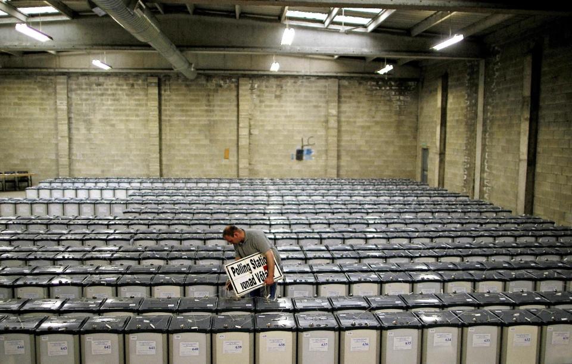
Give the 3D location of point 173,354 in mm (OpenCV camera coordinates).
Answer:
(-1198, 1837, 4672)

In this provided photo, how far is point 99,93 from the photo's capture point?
2408 cm

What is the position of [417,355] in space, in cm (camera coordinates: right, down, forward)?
(144, 189, 477)

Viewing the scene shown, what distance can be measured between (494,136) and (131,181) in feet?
50.1

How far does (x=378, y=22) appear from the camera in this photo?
52.3 feet

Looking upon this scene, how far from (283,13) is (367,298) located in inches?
527

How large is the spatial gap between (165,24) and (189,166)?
925cm

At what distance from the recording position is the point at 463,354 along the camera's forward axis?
4.82 meters

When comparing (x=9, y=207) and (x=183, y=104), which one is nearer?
(x=9, y=207)

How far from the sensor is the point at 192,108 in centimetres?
2434

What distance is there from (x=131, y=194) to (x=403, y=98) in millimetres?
16094

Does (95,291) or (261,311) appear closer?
(261,311)

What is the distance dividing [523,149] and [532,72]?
8.75 feet

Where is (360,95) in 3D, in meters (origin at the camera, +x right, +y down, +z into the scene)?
(4.20, -4.89, 24.78)

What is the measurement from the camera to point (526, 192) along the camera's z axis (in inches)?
609

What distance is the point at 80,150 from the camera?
24328 mm

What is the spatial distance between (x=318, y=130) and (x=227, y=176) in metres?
5.77

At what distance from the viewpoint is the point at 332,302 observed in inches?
217

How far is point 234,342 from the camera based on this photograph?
4660 mm

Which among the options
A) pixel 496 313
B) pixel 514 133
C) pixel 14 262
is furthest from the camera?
pixel 514 133

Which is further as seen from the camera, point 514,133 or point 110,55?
point 110,55

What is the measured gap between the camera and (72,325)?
15.4ft

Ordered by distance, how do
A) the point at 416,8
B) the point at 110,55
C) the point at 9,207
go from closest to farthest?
the point at 416,8 → the point at 9,207 → the point at 110,55
